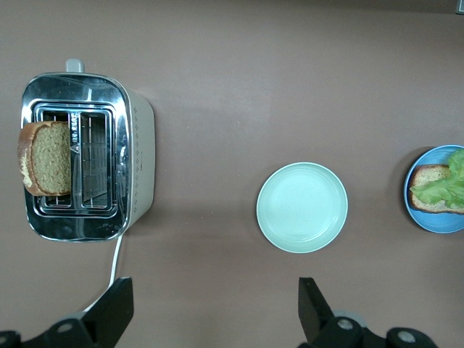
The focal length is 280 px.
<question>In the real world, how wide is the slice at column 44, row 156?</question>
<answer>73 mm</answer>
